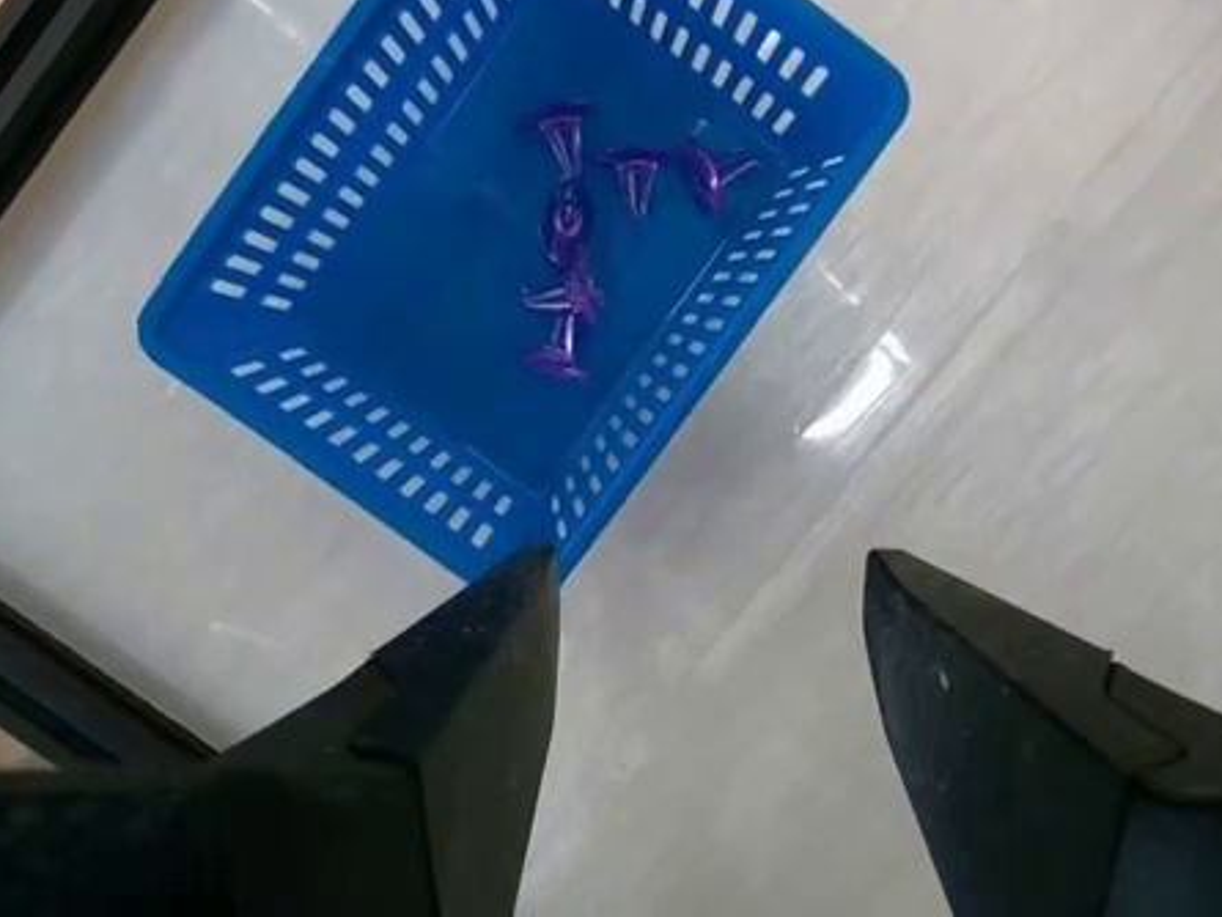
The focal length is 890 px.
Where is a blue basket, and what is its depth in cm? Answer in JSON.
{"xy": [336, 314], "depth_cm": 24.9}
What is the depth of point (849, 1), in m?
0.253
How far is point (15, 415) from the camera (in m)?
0.257
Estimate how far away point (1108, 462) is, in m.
0.266
